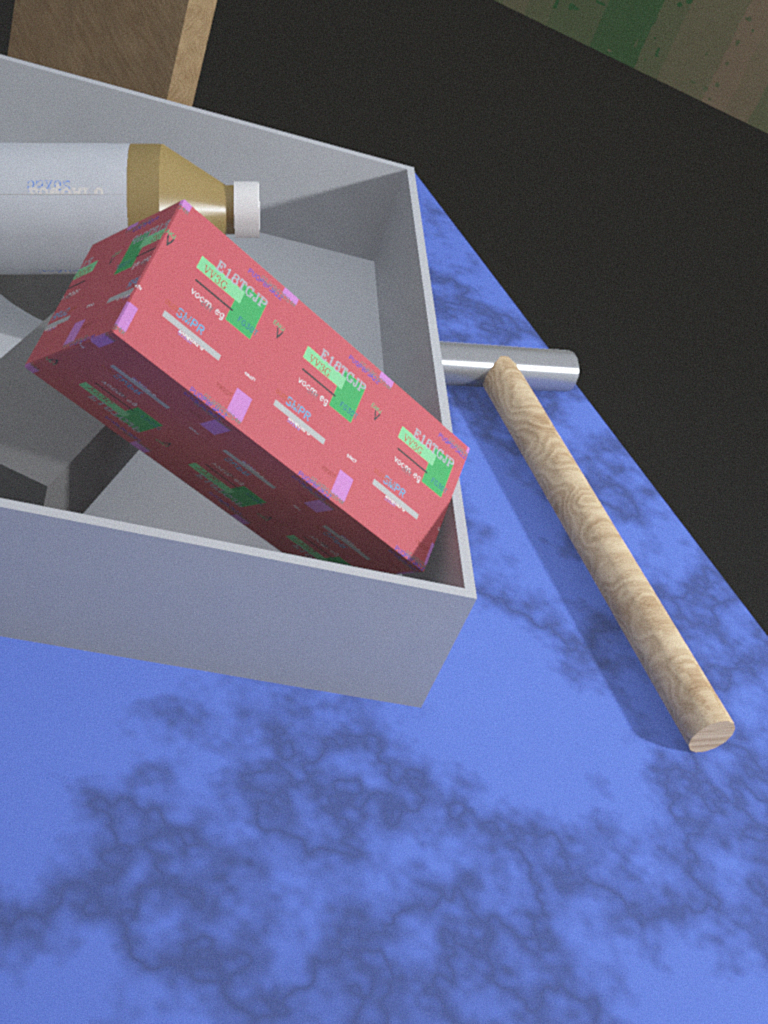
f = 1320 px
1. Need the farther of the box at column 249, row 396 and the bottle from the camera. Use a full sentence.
Between the box at column 249, row 396 and the bottle, the greater distance from the camera belongs to the bottle.
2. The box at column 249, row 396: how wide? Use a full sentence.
Measured across, the box at column 249, row 396 comes to 9.9 cm.
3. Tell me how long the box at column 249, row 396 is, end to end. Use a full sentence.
Along its longest axis, the box at column 249, row 396 measures 19.8 cm.
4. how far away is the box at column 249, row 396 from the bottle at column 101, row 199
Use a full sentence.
The box at column 249, row 396 lies at a distance from the bottle at column 101, row 199 of about 19.1 cm.
